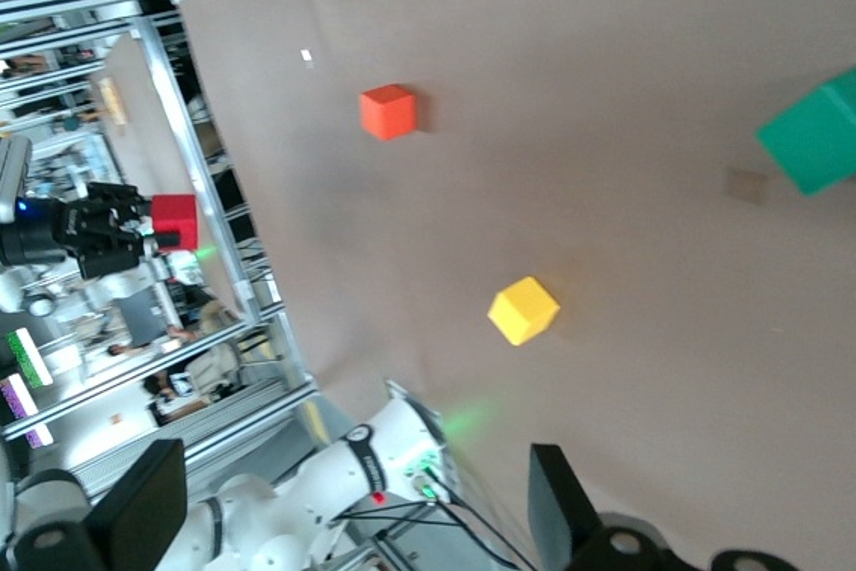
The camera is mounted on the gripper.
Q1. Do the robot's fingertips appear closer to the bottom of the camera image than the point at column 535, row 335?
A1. yes

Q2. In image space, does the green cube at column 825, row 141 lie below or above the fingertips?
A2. above

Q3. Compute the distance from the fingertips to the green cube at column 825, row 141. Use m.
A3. 0.313

